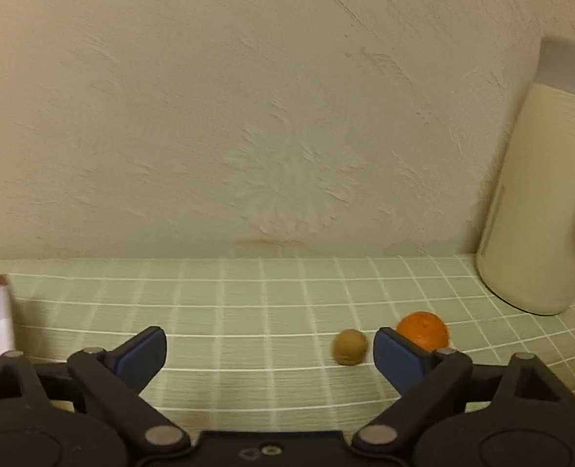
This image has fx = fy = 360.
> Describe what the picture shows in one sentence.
A black gripper with blue pads reaches over a green checked surface holding two small round objects, with a cream container at the right and a pale textured wall behind.
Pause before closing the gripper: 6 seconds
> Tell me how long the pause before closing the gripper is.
6 seconds
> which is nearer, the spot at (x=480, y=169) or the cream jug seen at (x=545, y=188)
the cream jug seen at (x=545, y=188)
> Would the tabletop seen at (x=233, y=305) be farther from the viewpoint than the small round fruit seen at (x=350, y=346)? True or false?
true
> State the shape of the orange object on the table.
Round, like a ball
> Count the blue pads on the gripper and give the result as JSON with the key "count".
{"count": 2}
